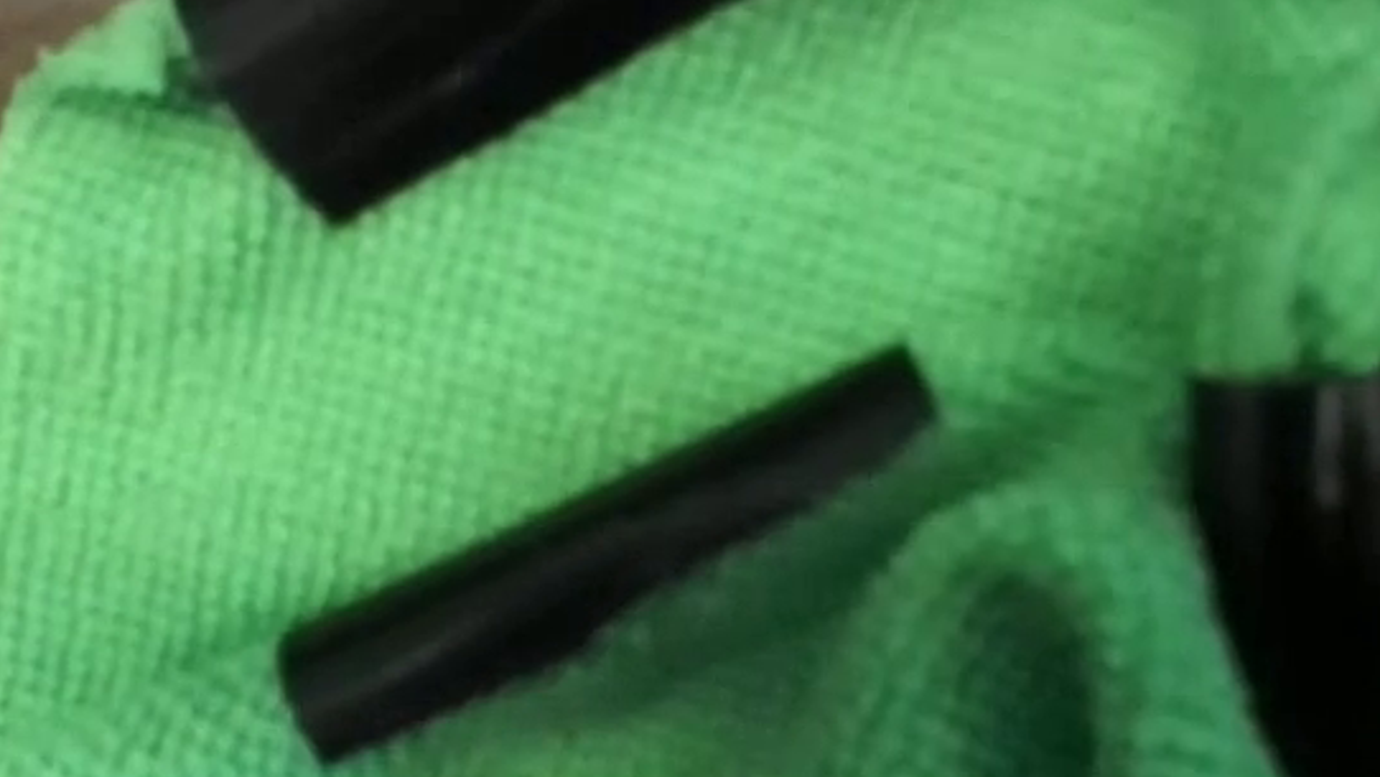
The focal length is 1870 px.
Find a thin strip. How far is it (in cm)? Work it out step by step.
Position in the image: (604, 548)
Edges: (293, 710), (935, 405)
Size in pixels = √((935 − 293)² + (710 − 405)²) = 711 px
Real size ≈ 5.5 cm
Distance from the camera = focal length × real size / size in pixels = 1870 × 5.5 / 711 = 14.5 cm
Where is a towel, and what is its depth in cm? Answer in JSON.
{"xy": [1040, 322], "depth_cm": 13.8}
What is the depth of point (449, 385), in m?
0.146
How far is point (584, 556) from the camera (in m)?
0.142
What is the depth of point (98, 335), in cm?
15.0
